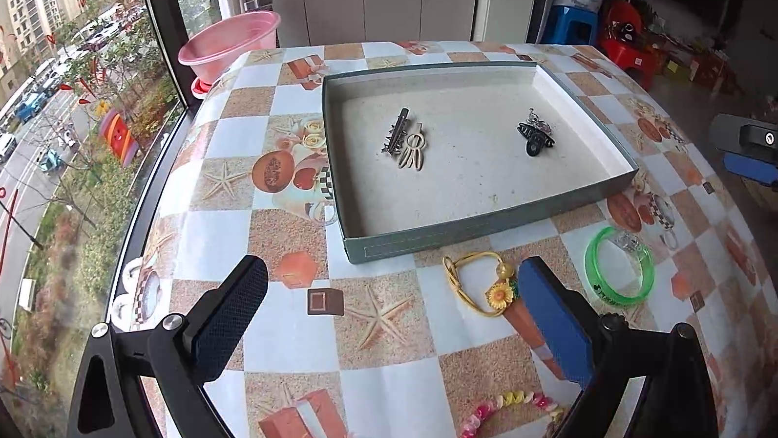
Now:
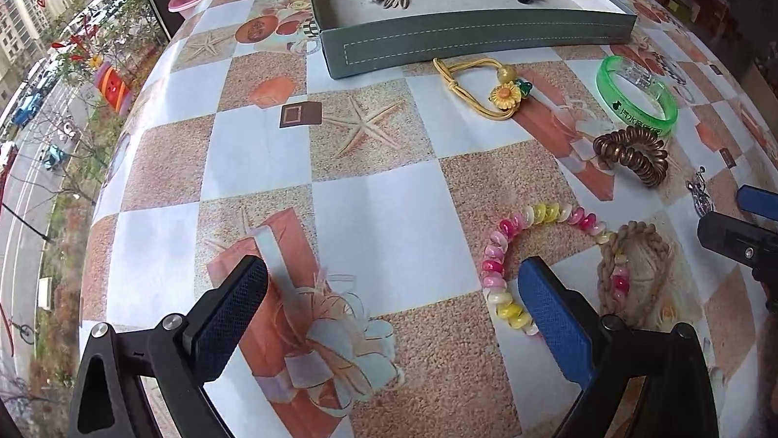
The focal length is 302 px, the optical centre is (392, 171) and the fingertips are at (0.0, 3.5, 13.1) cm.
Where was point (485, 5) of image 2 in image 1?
[495, 172]
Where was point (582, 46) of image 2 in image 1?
[580, 209]
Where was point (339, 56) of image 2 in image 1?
[359, 253]
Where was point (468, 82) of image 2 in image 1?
[470, 276]
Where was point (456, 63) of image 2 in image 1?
[461, 254]
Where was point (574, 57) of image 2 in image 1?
[570, 228]
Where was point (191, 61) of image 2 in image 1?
[210, 201]
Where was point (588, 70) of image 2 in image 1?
[580, 241]
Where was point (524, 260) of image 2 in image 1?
[491, 429]
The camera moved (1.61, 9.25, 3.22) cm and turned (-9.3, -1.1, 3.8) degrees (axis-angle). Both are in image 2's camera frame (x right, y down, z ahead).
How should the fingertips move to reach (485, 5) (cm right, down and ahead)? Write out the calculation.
In image 1: (495, 172)
Lens distortion: too large to triangulate
Estimated depth ≈ 23.3 cm
Right of the camera ≈ 8.4 cm
Down from the camera ≈ -14.9 cm
Offset = (right, down, depth) - fingertips = (8.4, -14.9, 23.3) - (0.0, 3.5, 13.1) = (8.4, -18.4, 10.2) cm
Between the fingers? no
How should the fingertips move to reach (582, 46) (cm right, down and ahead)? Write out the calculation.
In image 1: (580, 209)
Lens distortion: too large to triangulate
Estimated depth ≈ 20.7 cm
Right of the camera ≈ 16.5 cm
Down from the camera ≈ -10.8 cm
Offset = (right, down, depth) - fingertips = (16.5, -10.8, 20.7) - (0.0, 3.5, 13.1) = (16.5, -14.3, 7.6) cm
Between the fingers? no
